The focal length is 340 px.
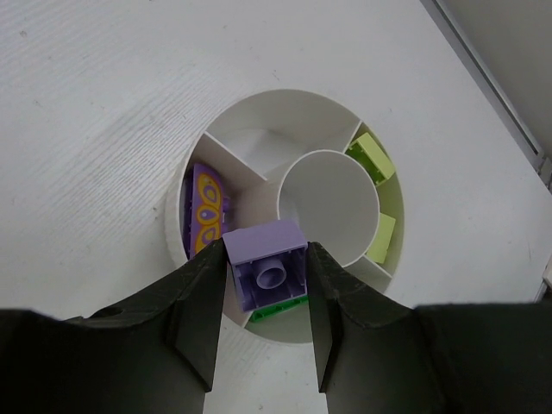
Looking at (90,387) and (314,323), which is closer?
(90,387)

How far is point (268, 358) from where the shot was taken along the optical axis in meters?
0.28

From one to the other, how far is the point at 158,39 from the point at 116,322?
25.9cm

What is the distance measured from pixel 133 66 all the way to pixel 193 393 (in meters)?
0.24

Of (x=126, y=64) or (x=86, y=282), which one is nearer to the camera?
(x=86, y=282)

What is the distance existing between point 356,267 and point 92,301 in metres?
0.18

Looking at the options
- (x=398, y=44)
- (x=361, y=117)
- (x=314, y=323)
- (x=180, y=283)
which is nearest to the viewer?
(x=180, y=283)

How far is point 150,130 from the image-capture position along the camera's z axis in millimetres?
253

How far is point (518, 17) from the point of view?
1.361 feet

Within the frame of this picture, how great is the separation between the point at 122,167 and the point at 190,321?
186 mm

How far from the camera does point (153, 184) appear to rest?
0.25m

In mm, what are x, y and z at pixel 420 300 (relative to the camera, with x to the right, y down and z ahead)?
(149, 93, 351)

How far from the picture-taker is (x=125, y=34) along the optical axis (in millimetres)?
251

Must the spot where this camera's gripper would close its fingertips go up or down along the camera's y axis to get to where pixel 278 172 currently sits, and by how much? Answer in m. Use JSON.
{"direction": "up", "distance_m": 0.036}

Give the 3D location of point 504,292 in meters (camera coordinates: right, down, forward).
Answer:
(0.279, 0.100, 0.411)

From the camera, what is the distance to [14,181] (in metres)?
0.21

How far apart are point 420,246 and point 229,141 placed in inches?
9.10

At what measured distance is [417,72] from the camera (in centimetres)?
37.8

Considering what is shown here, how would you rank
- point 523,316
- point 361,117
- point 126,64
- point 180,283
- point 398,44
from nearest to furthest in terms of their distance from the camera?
point 523,316, point 180,283, point 126,64, point 361,117, point 398,44

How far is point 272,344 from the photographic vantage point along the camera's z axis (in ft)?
0.91

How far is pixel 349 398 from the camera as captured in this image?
7.0 cm

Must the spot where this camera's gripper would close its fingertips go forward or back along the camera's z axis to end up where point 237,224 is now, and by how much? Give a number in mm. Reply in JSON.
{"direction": "forward", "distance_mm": 56}

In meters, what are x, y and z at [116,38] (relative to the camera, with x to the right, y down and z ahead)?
(-0.120, -0.129, 0.249)

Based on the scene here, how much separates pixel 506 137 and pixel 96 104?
47.4 centimetres

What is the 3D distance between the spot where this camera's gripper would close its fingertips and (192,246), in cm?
6.7

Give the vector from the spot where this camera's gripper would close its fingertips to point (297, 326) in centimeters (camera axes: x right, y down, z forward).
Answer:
(1.7, 5.5, 6.0)

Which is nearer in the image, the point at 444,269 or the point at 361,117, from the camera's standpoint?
the point at 361,117
